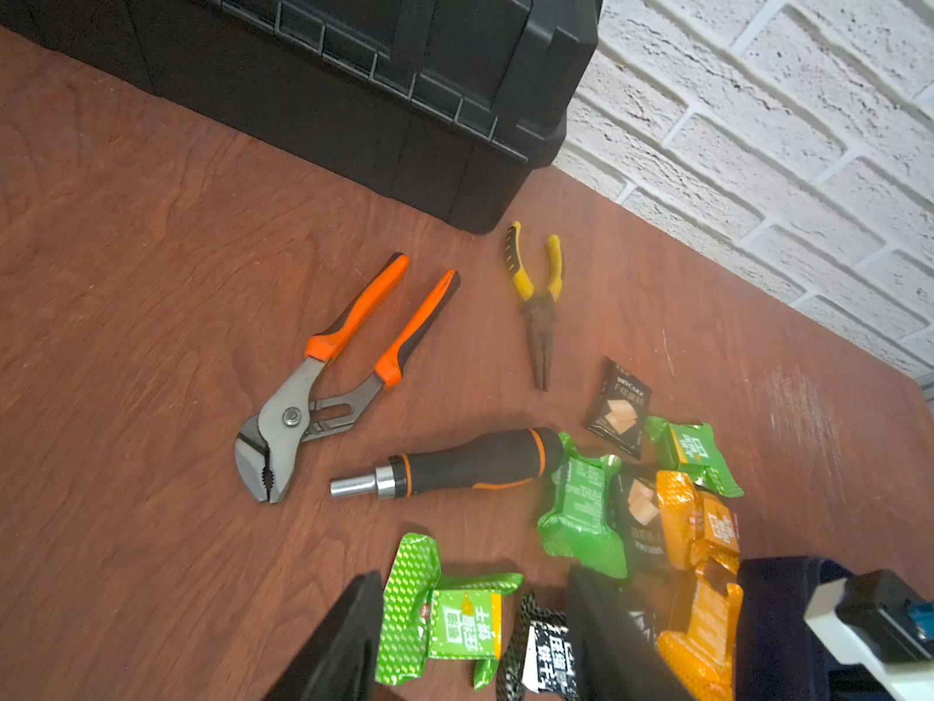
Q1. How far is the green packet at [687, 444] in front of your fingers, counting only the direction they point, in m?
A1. 0.208 m.

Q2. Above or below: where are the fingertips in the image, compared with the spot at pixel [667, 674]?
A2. Above.

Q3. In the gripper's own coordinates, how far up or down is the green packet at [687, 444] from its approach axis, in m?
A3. Down 0.125 m.

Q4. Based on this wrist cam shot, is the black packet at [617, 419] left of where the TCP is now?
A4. No.

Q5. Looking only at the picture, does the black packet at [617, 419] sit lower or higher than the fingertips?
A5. Higher.

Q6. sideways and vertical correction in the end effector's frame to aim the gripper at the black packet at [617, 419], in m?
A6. Right 0.116 m, down 0.102 m.

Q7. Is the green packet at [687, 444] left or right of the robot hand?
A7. Right.

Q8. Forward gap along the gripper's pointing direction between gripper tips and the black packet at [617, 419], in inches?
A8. 8.2 in.

